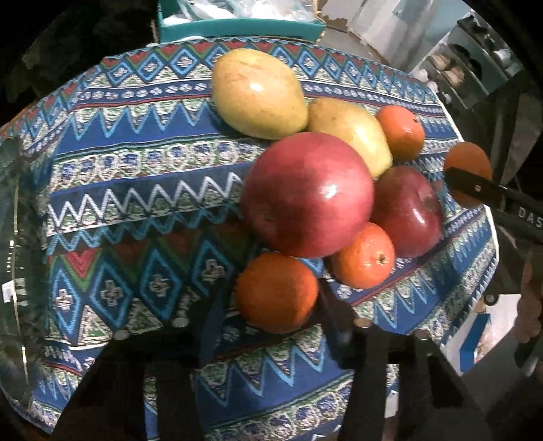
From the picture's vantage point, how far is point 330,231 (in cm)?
9.1

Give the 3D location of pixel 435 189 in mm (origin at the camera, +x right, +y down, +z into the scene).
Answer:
(229, -55, 218)

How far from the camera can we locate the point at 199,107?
0.497 ft

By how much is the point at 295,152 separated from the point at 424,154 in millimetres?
263

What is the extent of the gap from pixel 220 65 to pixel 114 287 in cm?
15.7

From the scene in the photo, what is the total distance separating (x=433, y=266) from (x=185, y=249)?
0.241 meters

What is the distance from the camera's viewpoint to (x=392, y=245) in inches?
4.93

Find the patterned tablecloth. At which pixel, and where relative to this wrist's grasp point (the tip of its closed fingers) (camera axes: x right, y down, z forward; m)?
(136, 204), offset (-0.087, -0.051, -0.015)

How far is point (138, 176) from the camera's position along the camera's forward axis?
11.9 centimetres

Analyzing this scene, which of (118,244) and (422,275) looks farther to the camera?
(422,275)

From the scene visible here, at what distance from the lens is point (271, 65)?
0.108 metres

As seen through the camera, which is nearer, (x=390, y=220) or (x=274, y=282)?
(x=274, y=282)

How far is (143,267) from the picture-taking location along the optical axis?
108 millimetres

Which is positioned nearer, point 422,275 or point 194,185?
point 194,185

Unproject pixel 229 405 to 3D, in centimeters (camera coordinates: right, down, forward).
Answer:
(-2.7, 11.7, 9.9)

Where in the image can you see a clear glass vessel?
[14, 237]

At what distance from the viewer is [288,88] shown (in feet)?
0.382

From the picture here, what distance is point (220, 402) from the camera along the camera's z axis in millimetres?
98

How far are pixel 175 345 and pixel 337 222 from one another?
0.084 m
